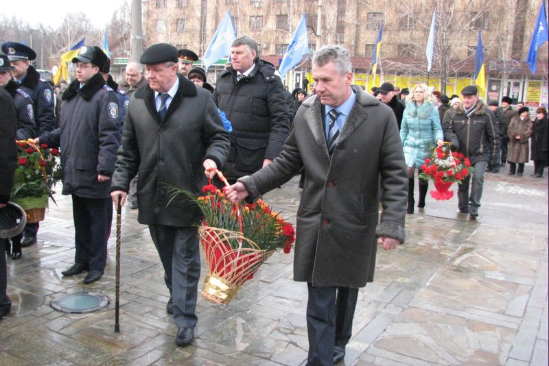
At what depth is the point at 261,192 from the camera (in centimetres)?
373

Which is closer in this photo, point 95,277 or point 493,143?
point 95,277

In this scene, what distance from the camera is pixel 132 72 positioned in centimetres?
734

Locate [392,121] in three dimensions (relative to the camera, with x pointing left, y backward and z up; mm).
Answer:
(-726, -3346, 379)

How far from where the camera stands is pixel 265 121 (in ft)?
18.3

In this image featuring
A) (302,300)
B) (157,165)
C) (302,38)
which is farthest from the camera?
(302,38)

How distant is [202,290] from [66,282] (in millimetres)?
2341

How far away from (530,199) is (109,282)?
912 centimetres

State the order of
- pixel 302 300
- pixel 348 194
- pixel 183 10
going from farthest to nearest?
pixel 183 10
pixel 302 300
pixel 348 194

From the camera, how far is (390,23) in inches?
1645

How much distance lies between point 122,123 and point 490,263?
14.8 feet

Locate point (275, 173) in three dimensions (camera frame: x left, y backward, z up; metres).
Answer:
(-0.01, -3.71, 0.06)

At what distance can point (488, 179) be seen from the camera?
1393cm

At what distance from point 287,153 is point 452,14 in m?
31.5

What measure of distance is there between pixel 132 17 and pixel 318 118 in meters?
6.43

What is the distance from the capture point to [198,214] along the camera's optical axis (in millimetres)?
4102

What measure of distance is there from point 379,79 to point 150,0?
78.5 ft

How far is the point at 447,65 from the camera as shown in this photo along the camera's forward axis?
3130cm

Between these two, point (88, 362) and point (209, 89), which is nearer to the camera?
point (88, 362)

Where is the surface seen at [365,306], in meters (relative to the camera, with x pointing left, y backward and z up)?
(-0.81, -4.80, -1.10)

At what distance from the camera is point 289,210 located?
29.4 feet

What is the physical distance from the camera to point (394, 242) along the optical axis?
3.22m

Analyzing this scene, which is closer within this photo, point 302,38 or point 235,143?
point 235,143
